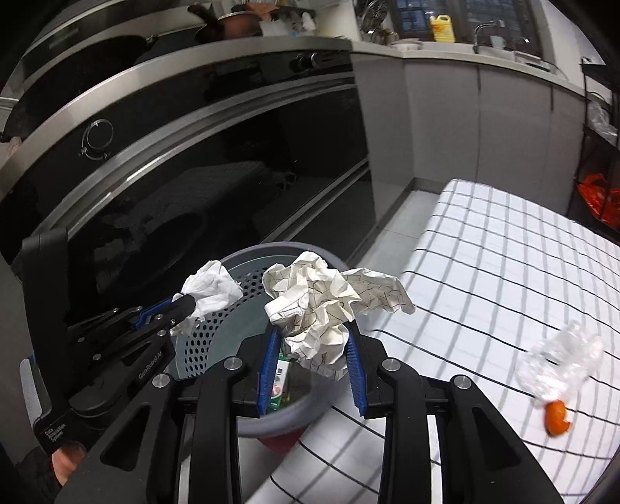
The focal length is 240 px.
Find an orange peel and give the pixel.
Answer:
(555, 416)

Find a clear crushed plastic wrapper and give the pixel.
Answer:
[562,364]

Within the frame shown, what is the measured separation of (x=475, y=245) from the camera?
0.941ft

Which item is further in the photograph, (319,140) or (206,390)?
(319,140)

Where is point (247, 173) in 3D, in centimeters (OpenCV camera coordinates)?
(-12.0, -16.9, 41.1)

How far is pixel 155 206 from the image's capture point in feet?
0.984

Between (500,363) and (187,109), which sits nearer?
(500,363)

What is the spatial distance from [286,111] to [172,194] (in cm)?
28.6

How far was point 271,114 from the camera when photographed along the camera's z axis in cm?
39.8

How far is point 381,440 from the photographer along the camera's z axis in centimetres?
15.7

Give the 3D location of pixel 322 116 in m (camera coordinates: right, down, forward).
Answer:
(0.028, -0.364, 0.506)

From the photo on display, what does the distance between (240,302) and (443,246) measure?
1.105ft

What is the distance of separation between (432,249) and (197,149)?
38.7cm

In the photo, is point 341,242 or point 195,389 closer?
point 195,389

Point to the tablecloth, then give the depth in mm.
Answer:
(484, 271), 252 mm

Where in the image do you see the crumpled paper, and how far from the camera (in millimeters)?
(314, 306), 107 millimeters

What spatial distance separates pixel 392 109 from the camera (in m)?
0.768

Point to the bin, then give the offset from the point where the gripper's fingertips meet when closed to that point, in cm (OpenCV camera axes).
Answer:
(279,423), offset (-2.9, 10.0, 4.2)

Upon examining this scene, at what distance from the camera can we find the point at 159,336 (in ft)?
0.407

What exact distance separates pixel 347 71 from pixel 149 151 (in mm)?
570

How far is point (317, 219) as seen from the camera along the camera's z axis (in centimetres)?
61.8

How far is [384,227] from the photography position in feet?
3.397
